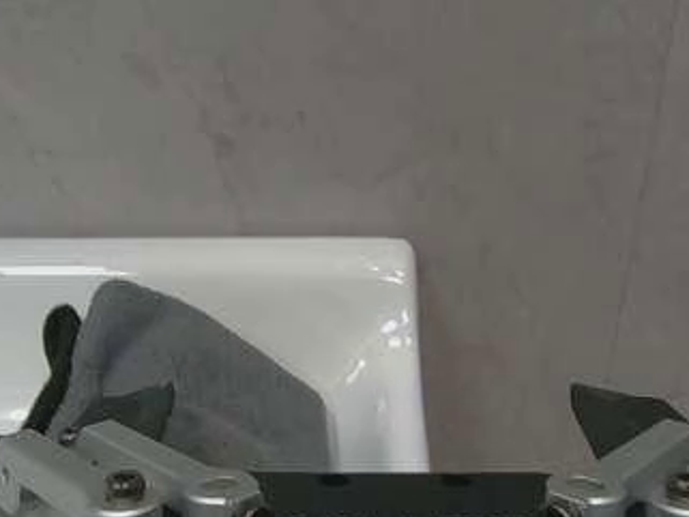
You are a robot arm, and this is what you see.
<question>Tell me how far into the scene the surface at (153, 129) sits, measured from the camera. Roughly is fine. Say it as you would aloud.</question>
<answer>thirty-one centimetres</answer>
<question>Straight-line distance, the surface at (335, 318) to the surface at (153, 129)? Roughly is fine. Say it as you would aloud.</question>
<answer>ten centimetres</answer>
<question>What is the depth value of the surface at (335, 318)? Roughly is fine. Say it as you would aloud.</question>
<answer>thirty-one centimetres</answer>
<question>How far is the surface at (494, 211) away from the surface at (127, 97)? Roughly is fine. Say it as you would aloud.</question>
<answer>fourteen centimetres</answer>
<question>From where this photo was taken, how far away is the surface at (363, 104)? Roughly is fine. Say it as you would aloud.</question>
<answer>thirty centimetres</answer>
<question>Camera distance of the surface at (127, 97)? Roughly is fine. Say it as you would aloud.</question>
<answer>thirty centimetres</answer>
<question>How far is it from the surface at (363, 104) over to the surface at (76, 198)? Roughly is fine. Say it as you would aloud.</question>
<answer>twelve centimetres</answer>
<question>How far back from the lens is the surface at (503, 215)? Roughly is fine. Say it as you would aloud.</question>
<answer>thirty-three centimetres</answer>
